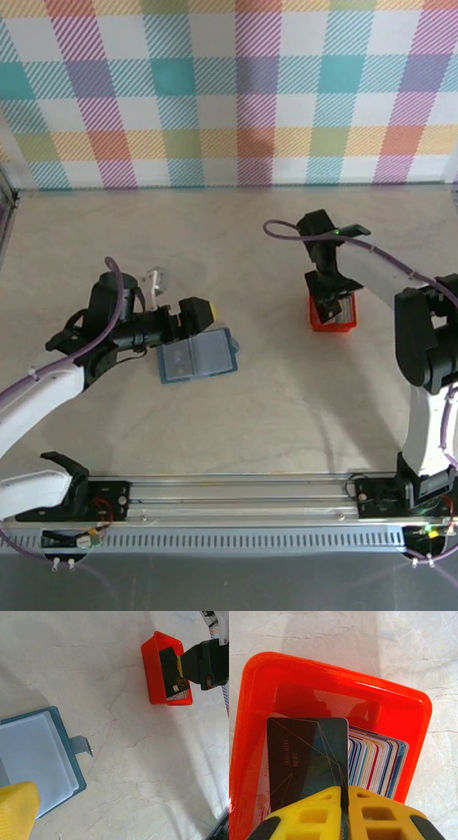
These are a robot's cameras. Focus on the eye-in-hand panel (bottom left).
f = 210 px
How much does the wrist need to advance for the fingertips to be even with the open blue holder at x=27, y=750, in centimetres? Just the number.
9.9
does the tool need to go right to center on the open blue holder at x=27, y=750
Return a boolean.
False
